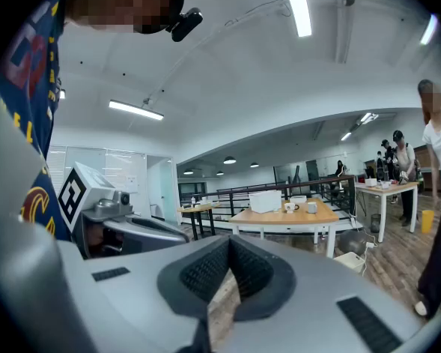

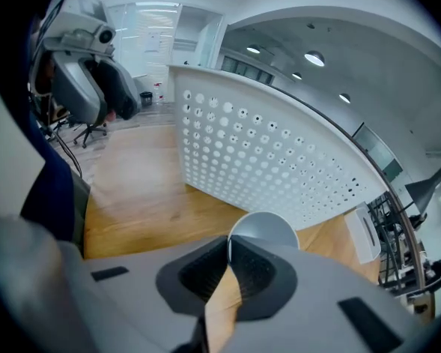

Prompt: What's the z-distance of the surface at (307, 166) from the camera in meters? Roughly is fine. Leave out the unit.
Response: 0.1

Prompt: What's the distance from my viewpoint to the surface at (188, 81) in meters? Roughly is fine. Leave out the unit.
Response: 0.1

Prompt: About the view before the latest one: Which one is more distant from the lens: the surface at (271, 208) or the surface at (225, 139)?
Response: surface at (225, 139)

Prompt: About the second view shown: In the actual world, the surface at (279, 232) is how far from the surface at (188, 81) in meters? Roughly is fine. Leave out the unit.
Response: 0.2

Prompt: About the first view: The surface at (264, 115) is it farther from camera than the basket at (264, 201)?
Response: yes

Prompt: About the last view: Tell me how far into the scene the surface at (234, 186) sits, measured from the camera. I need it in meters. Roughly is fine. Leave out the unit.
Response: 0.2

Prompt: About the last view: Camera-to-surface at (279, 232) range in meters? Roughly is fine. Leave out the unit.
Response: 0.1

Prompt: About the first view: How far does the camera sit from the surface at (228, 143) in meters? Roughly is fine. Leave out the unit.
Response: 2.7

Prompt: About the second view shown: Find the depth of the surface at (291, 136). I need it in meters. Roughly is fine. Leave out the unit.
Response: 0.1

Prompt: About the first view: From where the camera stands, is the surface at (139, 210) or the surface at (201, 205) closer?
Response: surface at (201, 205)

